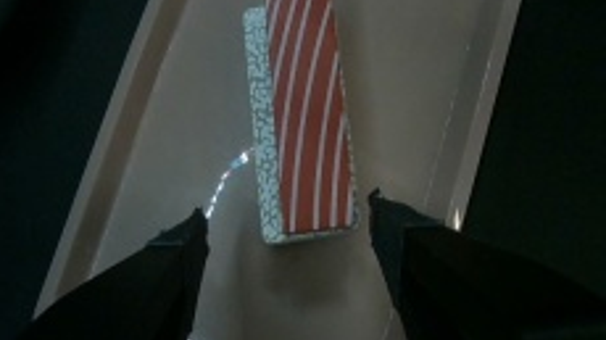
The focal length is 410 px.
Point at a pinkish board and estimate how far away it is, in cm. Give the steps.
Location: (433, 6)
Edges: (105, 115), (461, 223)
Size in the image = √((461 − 105)² + (223 − 115)²) = 372 px
Physical size ≈ 15.9 cm
Distance = focal length × physical size ÷ size in the image = 410 × 15.9 ÷ 372 = 17.5 cm
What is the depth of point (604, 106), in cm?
17.9
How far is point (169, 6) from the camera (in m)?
0.196
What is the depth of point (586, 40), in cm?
18.4
